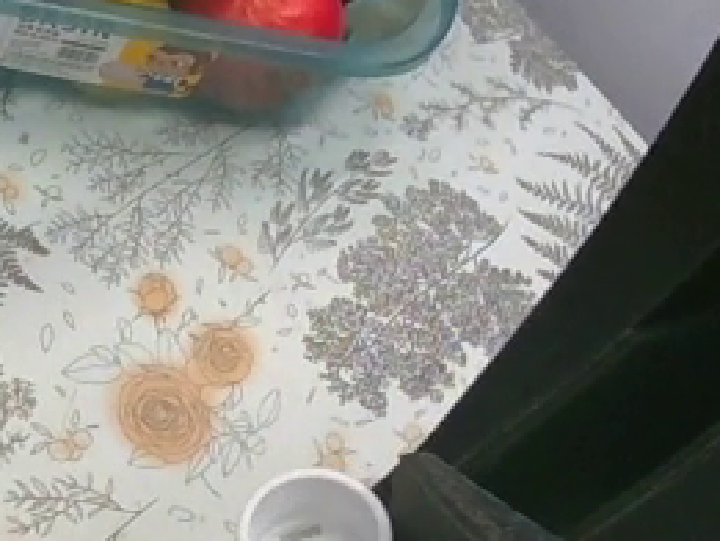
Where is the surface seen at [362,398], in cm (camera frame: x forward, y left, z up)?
(49.2, 0.0, -5.8)

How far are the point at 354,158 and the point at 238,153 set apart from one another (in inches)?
2.57

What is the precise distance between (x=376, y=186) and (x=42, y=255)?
0.607ft

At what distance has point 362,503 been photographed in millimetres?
144

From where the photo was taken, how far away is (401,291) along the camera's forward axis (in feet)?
1.76

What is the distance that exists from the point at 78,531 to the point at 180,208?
0.540 feet

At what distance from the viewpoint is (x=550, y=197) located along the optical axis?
24.40 inches

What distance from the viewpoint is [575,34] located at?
0.72 m

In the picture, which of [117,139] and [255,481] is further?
[117,139]

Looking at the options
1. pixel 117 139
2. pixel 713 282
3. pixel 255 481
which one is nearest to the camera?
pixel 713 282

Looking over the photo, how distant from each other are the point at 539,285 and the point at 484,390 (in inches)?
16.44

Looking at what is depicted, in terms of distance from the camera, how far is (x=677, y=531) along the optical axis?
0.488 feet

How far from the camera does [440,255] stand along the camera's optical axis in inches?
22.04

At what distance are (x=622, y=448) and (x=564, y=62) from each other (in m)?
0.55

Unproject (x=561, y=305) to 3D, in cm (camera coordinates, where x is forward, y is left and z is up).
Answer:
(16.9, -3.0, -0.5)

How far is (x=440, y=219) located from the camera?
22.54 inches

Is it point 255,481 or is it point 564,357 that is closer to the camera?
point 564,357

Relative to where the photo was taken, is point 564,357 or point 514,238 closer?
point 564,357

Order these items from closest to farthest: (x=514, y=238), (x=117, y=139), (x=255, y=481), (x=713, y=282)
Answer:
(x=713, y=282), (x=255, y=481), (x=117, y=139), (x=514, y=238)

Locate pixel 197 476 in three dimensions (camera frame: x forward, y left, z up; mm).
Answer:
(433, 66, -84)

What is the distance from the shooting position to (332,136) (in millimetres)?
566

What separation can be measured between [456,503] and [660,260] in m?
0.06

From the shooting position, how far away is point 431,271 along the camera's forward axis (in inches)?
21.72
